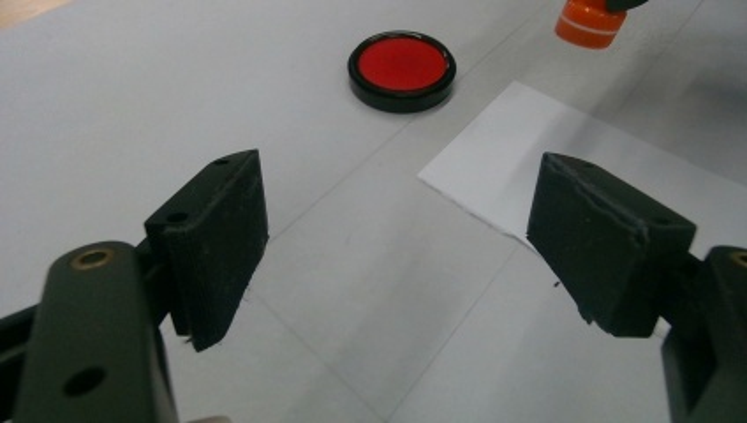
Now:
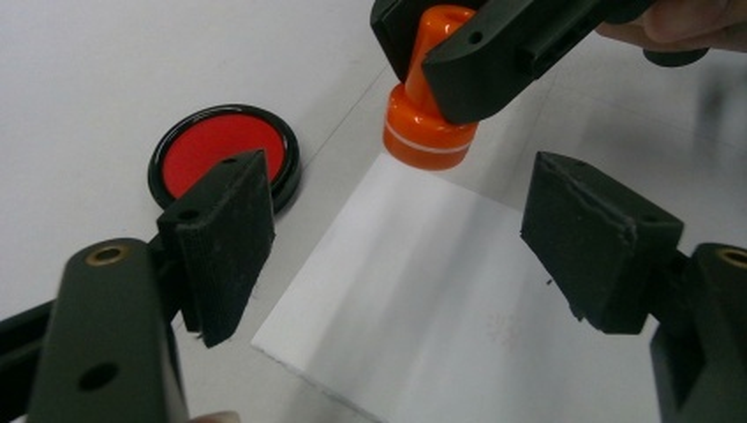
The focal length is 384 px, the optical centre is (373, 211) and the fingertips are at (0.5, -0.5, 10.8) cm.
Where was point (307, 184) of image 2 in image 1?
[456, 93]
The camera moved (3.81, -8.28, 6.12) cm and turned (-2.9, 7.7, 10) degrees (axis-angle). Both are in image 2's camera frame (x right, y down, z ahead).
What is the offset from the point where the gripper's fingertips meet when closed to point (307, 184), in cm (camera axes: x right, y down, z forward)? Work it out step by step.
In image 1: (456, 93)
Lens distortion: small
Without the rotation = (456, 93) rotated by (2.9, -7.7, -10) degrees = (381, 65)
Disparity in y = 65 - 184 = -119 px
Pixels from centre = 65 - 211 = -146 px
Depth = (focal length × move down - pixels from centre × move ahead) / disparity = (384 × (-8.28) - (-146) × 6.12) / (-119) = (-3179.52 - (-893.52)) / (-119) = -2286 / (-119) = 19.2 cm
Right of the camera = (x - centre x) × depth / focal length = (307 - 373) × 19.2 / 384 = -3.3 cm
Down from the camera = (y - centre y) × depth / focal length = (184 - 211) × 19.2 / 384 = -1.3 cm
Offset = (right, down, depth) - fingertips = (-3.3, -1.3, 19.2) - (0.5, -0.5, 10.8) = (-3.8, -0.8, 8.4) cm
Is that point where the fingertips would close? no
